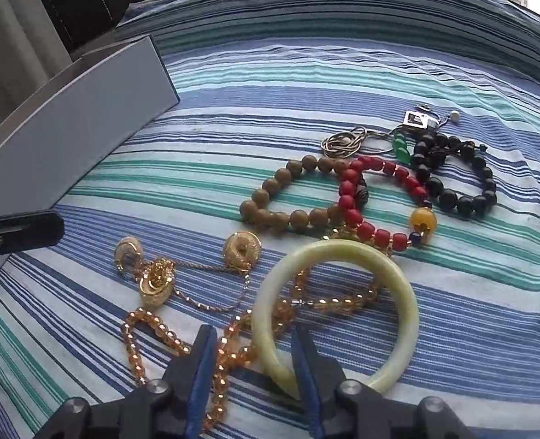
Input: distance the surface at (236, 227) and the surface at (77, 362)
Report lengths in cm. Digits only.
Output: 14.0
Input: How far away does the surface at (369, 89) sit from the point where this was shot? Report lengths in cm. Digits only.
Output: 26.3
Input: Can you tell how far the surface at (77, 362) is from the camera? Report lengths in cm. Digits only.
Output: 13.4
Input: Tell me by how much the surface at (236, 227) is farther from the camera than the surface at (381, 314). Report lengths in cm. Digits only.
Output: 5.1
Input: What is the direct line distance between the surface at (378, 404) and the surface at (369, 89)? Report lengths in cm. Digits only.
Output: 28.4
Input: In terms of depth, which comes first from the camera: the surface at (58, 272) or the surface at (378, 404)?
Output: surface at (378, 404)
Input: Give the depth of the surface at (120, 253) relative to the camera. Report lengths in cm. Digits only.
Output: 17.7
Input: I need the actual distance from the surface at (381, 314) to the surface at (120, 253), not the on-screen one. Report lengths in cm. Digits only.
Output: 16.9
